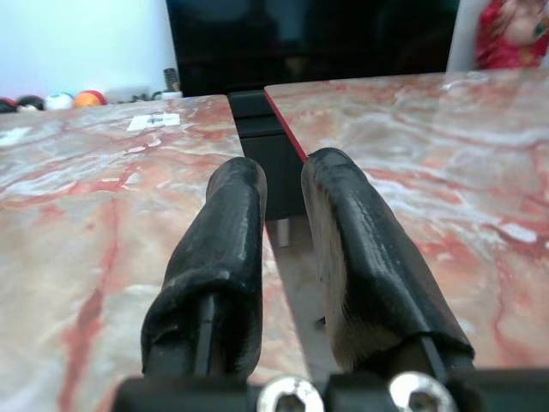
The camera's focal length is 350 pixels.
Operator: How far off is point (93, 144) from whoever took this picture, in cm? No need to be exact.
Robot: 60 centimeters
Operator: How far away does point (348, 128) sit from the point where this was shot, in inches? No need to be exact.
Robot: 24 inches
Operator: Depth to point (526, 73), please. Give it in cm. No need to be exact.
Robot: 105 centimeters
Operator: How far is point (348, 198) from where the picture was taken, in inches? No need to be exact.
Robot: 3 inches
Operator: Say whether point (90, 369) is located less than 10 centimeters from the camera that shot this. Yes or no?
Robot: no
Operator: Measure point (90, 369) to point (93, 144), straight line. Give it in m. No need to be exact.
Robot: 0.48 meters
